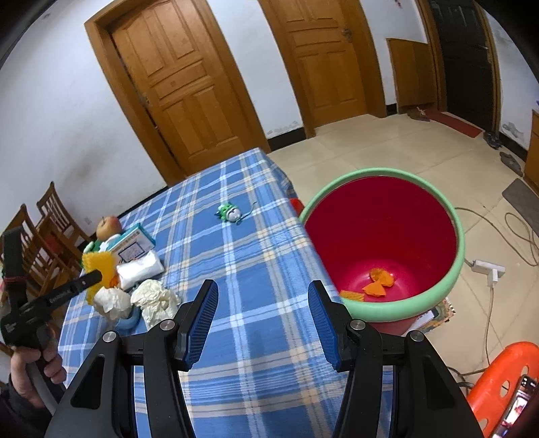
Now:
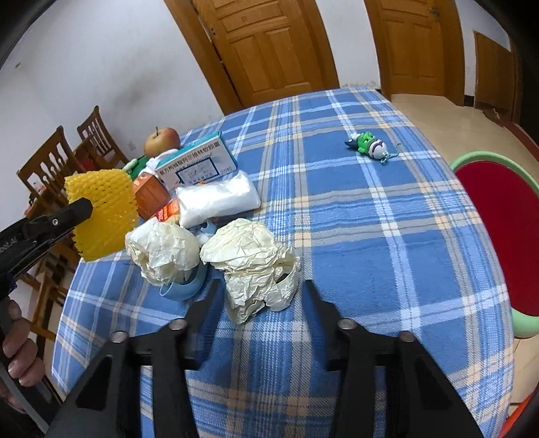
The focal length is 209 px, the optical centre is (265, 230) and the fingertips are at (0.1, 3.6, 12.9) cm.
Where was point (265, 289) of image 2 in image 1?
[158, 313]
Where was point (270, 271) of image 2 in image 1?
[157, 303]
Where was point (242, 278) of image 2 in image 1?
[146, 308]
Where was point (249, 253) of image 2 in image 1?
[146, 295]
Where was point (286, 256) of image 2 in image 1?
[165, 295]
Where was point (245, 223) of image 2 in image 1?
[148, 281]
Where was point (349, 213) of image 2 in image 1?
[209, 264]
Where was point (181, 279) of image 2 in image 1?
[123, 317]
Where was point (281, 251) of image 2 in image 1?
[162, 292]
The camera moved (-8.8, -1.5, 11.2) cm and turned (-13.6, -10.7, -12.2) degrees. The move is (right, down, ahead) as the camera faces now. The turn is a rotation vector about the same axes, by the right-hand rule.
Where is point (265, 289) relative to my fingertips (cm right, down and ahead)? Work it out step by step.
Same point in image 1: (158, 313)
Lens distortion: too large to triangulate
Estimated depth: about 11.5 cm
Right of the camera: about 0.0 cm
Down from the camera: about 3.4 cm
Offset = (right, down, depth) - fingertips = (0.0, 3.4, 11.5) - (0.1, 3.6, 12.9) = (-0.1, -0.2, -1.4) cm
Between the fingers? yes
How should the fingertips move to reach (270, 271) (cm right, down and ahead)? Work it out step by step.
Same point in image 1: (157, 303)
Lens distortion: too large to triangulate
Estimated depth: about 11.3 cm
Right of the camera = (x - centre x) * depth / focal length = (270 - 265) * 11.3 / 209 = 0.3 cm
Down from the camera = (y - centre y) * depth / focal length = (271 - 230) * 11.3 / 209 = 2.2 cm
Offset = (right, down, depth) - fingertips = (0.3, 2.2, 11.3) - (0.1, 3.6, 12.9) = (0.2, -1.4, -1.6) cm
Between the fingers? no
